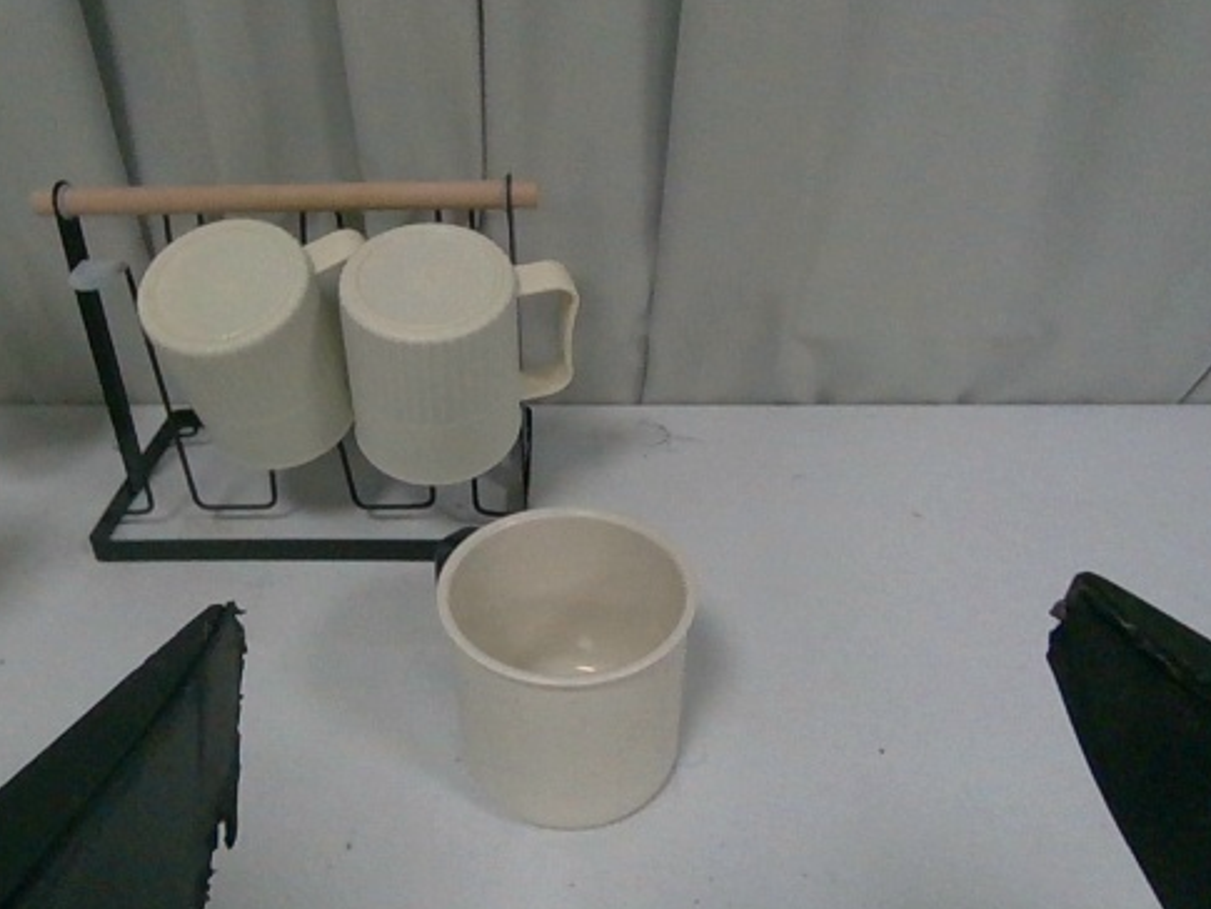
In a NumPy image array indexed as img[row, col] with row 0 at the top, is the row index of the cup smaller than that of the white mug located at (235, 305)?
no
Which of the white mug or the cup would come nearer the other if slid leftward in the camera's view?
the cup
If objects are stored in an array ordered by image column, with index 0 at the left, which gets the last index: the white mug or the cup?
the cup
